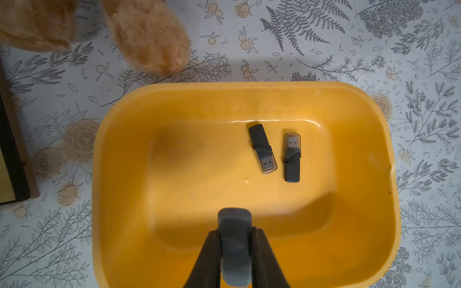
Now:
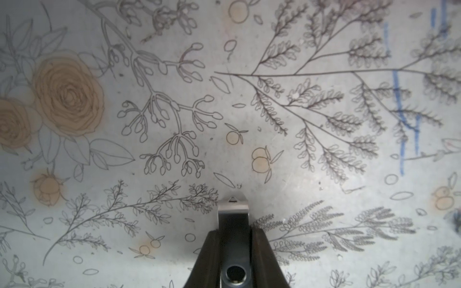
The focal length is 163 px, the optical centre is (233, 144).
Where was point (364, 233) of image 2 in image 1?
out of view
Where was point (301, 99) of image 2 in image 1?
out of view
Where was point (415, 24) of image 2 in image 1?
out of view
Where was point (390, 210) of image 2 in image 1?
out of view
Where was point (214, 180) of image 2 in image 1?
out of view
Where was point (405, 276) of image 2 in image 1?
out of view
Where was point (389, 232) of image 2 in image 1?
out of view
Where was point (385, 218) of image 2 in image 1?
out of view
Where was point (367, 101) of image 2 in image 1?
out of view
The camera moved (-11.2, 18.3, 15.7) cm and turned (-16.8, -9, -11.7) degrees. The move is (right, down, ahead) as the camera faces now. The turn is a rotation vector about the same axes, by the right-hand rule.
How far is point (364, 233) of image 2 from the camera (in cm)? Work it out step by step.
Match in image 1: out of view, so can't triangulate
Estimated depth ≈ 8.9 cm
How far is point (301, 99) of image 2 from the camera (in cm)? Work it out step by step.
Match in image 1: out of view, so can't triangulate
Estimated depth ≈ 7.8 cm
